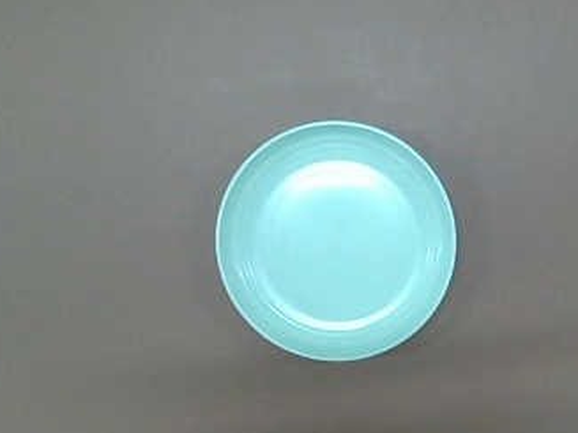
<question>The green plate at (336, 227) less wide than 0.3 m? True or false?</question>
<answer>true</answer>
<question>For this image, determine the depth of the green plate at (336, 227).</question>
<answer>57.9 cm</answer>
